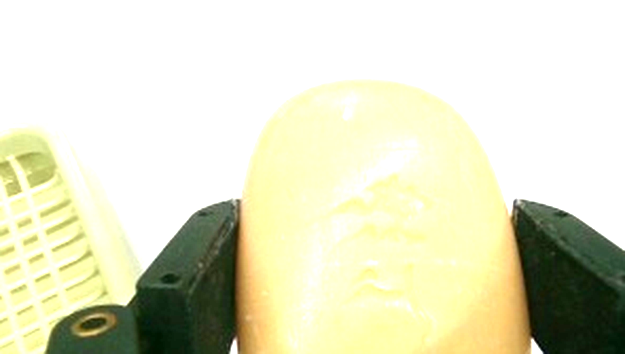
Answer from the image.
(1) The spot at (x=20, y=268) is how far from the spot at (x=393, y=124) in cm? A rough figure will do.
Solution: 16
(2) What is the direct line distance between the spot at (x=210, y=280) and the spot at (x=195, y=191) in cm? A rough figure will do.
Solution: 15
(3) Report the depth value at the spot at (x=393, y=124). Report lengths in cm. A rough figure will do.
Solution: 9
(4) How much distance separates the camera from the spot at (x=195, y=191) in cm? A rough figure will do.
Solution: 21
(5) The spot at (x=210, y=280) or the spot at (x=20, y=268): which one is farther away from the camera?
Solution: spot at (x=20, y=268)
